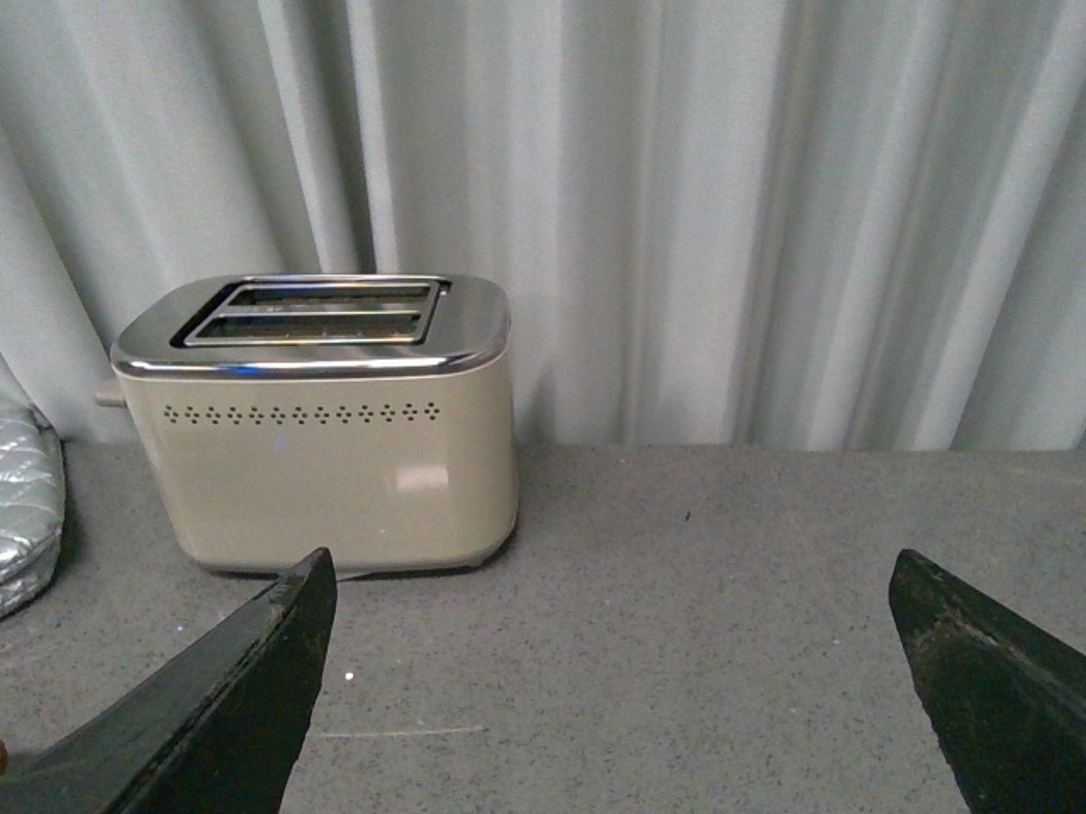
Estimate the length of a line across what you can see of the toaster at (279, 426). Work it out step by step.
Actual span ≈ 23.6 cm
Opposite edges: (138, 431), (511, 419)
Span in pixels = √((511 − 138)² + (431 − 419)²) = 373 px
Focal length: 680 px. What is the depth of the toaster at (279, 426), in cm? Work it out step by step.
Distance from the camera = focal length × actual span ÷ span in pixels = 680 × 23.6 ÷ 373 = 43.0 cm
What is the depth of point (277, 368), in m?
0.39
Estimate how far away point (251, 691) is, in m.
0.07
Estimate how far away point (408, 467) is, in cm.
43.2
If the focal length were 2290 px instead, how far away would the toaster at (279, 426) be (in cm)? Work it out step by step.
Distance from the camera = focal length × actual span ÷ span in pixels = 2290 × 23.6 ÷ 373 = 144.9 cm
